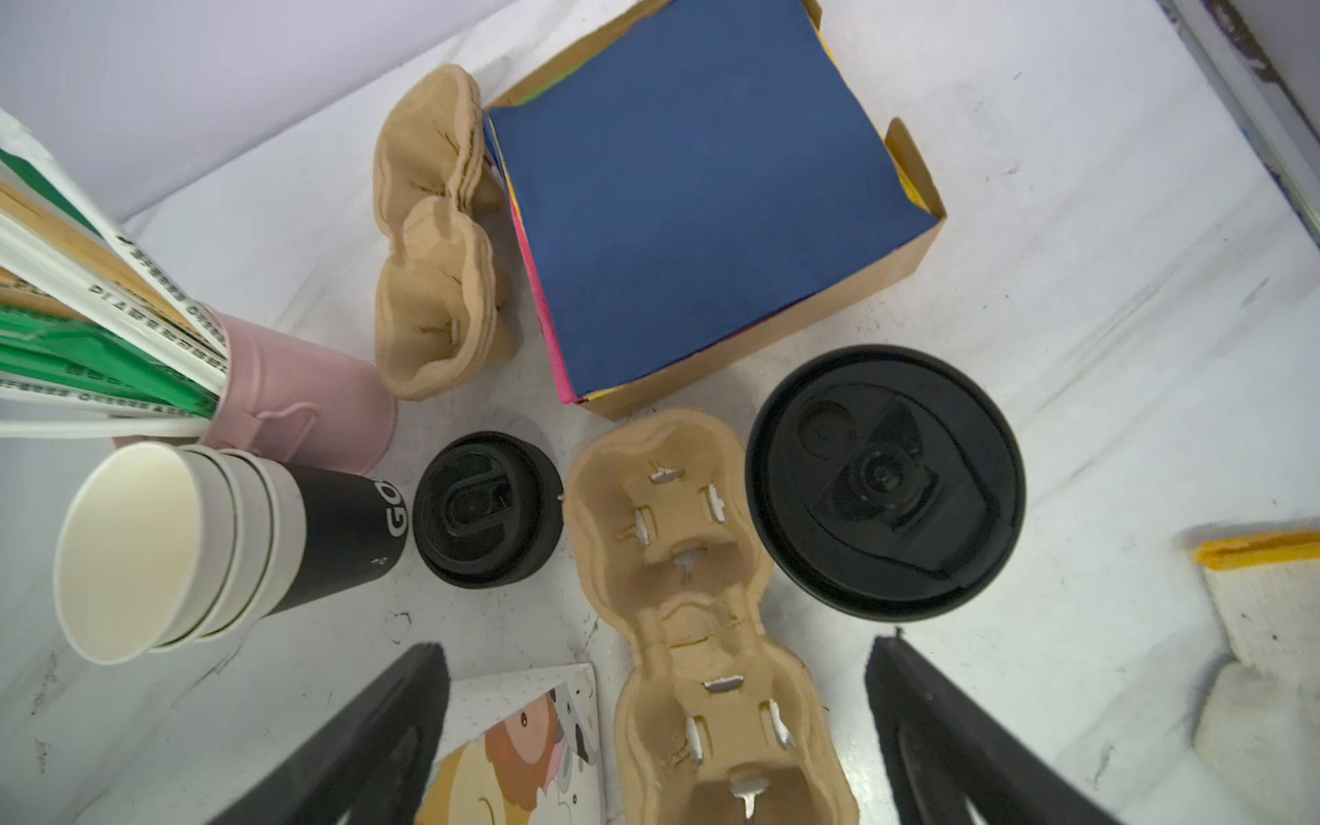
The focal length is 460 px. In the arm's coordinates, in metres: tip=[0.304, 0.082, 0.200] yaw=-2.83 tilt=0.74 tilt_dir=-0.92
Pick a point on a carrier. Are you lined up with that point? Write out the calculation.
Carrier: at (684, 570)
Where the gripper would land if it went straight down: (741, 576)
Offset right in the image ≈ -0.035 m
Offset up in the image ≈ 0.000 m
Image right, in the arm's axes = (cos(yaw), sin(yaw)) = (cos(-2.83), sin(-2.83)) = (-0.952, -0.307)
Image up, in the arm's axes = (-sin(yaw), cos(yaw)) = (0.307, -0.952)
Move = offset right × image right + offset up × image up = -0.035 × (-0.952, -0.307) + 0.000 × (0.307, -0.952) = (0.033, 0.011) m
New position = tip + move = (0.304, 0.082) + (0.033, 0.011) = (0.337, 0.093) m
Length of the move = √(0.033² + 0.011²) = 0.035 m
Lined up (within 0.02 m)? 0.035 ≥ 0.02, so no
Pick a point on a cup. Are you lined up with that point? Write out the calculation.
Cup: at (885, 481)
Where the gripper would land if it went straight down: (741, 576)
Offset right in the image ≈ 0.058 m
Offset up in the image ≈ 0.039 m
Image right, in the arm's axes = (cos(yaw), sin(yaw)) = (cos(-2.83), sin(-2.83)) = (-0.952, -0.307)
Image up, in the arm's axes = (-sin(yaw), cos(yaw)) = (0.307, -0.952)
Move = offset right × image right + offset up × image up = 0.058 × (-0.952, -0.307) + 0.039 × (0.307, -0.952) = (-0.043, -0.055) m
New position = tip + move = (0.304, 0.082) + (-0.043, -0.055) = (0.261, 0.027) m
Length of the move = √((-0.043)² + (-0.055)²) = 0.070 m
Lined up (within 0.02 m)? 0.070 ≥ 0.02, so no
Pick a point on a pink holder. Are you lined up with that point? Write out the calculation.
Pink holder: at (306, 399)
Where the gripper would land if it went straight down: (741, 576)
Offset right in the image ≈ -0.255 m
Offset up in the image ≈ 0.093 m
Image right, in the arm's axes = (cos(yaw), sin(yaw)) = (cos(-2.83), sin(-2.83)) = (-0.952, -0.307)
Image up, in the arm's axes = (-sin(yaw), cos(yaw)) = (0.307, -0.952)
Move = offset right × image right + offset up × image up = -0.255 × (-0.952, -0.307) + 0.093 × (0.307, -0.952) = (0.271, -0.010) m
New position = tip + move = (0.304, 0.082) + (0.271, -0.010) = (0.575, 0.072) m
Length of the move = √(0.271² + (-0.010)²) = 0.271 m
Lined up (within 0.02 m)? 0.271 ≥ 0.02, so no
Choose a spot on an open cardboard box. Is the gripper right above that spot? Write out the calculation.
Open cardboard box: at (907, 264)
Where the gripper would land if it went straight down: (741, 576)
Offset right in the image ≈ 0.097 m
Offset up in the image ≈ 0.157 m
Image right, in the arm's axes = (cos(yaw), sin(yaw)) = (cos(-2.83), sin(-2.83)) = (-0.952, -0.307)
Image up, in the arm's axes = (-sin(yaw), cos(yaw)) = (0.307, -0.952)
Move = offset right × image right + offset up × image up = 0.097 × (-0.952, -0.307) + 0.157 × (0.307, -0.952) = (-0.044, -0.179) m
New position = tip + move = (0.304, 0.082) + (-0.044, -0.179) = (0.260, -0.097) m
Length of the move = √((-0.044)² + (-0.179)²) = 0.184 m
Lined up (within 0.02 m)? 0.184 ≥ 0.02, so no
